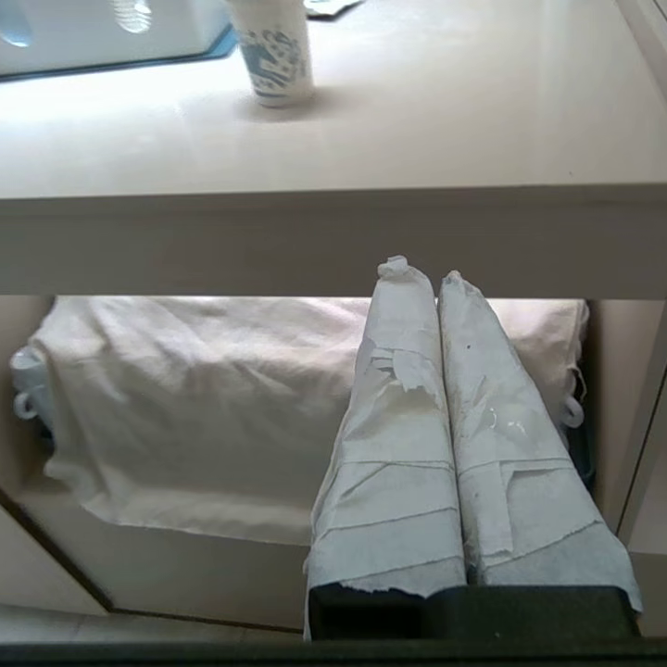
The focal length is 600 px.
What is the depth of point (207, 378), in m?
0.779
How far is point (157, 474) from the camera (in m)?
0.841
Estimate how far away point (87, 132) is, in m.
0.546
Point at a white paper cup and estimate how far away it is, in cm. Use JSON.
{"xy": [288, 58], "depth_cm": 51.2}
